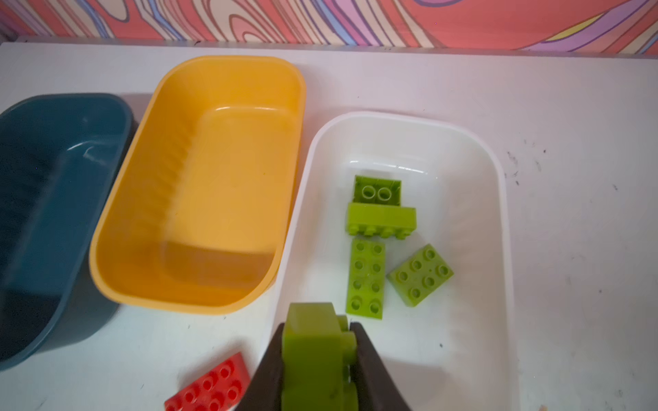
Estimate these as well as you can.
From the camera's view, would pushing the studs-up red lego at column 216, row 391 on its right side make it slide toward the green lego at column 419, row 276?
No.
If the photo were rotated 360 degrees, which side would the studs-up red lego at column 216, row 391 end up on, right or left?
Left.
